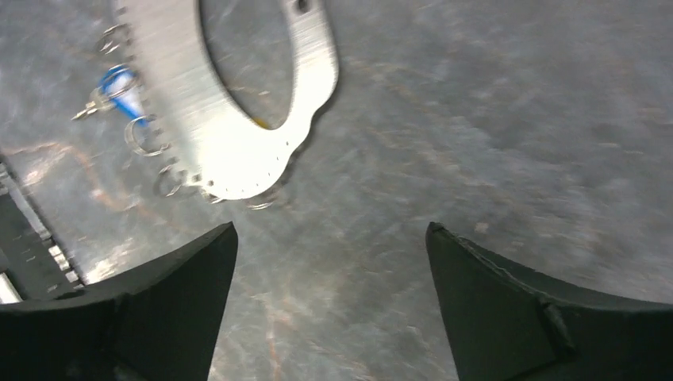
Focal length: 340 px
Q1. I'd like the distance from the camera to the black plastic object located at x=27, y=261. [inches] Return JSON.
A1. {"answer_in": 9.0}

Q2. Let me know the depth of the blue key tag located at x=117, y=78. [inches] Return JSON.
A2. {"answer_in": 8.2}

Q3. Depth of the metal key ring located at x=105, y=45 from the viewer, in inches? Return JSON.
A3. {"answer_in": 8.2}

